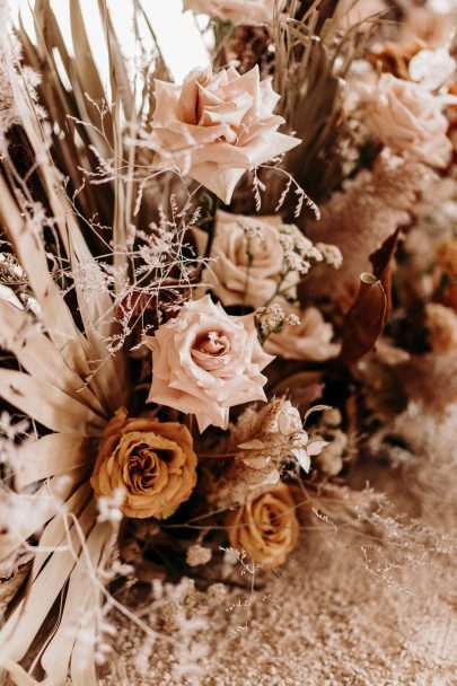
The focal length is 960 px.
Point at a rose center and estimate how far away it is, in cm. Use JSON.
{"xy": [146, 467], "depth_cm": 72.3}
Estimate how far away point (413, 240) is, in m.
1.03
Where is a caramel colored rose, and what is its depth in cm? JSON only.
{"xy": [146, 465], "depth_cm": 72.6}
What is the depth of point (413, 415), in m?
1.00
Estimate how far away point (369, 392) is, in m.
0.96
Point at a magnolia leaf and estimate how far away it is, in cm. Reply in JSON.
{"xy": [363, 319], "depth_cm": 78.7}
